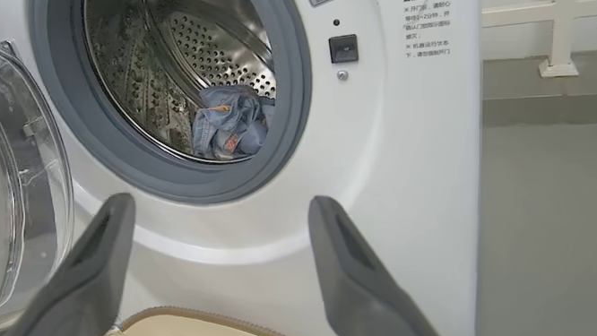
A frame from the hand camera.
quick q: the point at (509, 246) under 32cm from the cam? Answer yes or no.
no
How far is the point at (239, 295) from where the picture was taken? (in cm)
Approximately 53cm.
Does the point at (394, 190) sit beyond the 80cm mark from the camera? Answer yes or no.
no
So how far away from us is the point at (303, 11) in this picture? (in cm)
35cm from the camera.
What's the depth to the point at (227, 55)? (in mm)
I'd say 721mm.
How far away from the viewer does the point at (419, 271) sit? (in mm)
Looks like 431mm.
